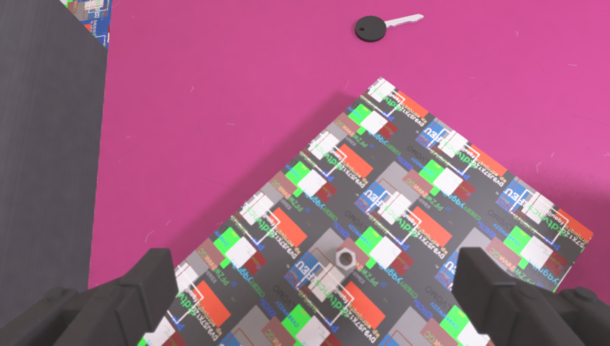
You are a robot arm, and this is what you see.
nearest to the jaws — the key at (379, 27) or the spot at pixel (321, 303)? The spot at pixel (321, 303)
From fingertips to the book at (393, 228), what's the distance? 2.5 in
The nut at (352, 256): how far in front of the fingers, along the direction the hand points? 1.2 in
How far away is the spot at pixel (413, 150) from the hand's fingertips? 3.8 in
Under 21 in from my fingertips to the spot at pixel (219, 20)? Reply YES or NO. YES
